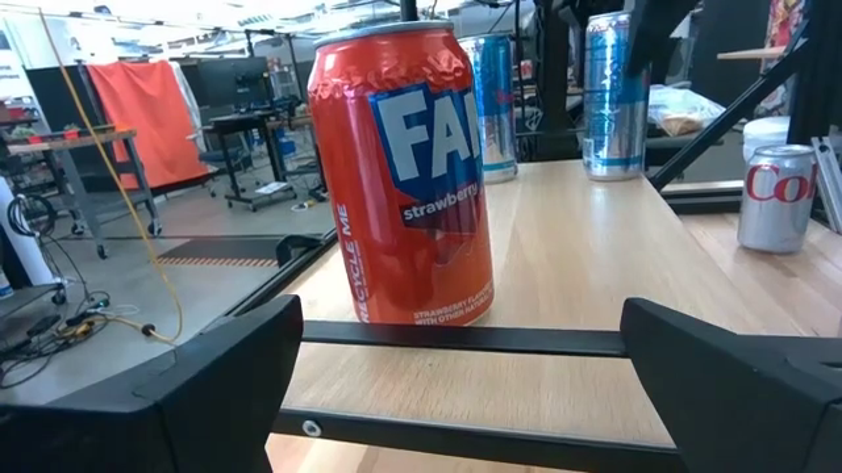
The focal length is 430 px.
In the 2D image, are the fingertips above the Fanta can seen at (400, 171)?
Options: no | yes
no
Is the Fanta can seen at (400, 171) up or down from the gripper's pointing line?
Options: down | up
up
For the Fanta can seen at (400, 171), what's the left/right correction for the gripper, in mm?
Left by 19 millimeters
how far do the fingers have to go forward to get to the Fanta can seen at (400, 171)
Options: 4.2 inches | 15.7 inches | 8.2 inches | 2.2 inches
2.2 inches
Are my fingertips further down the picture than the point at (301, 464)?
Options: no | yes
no
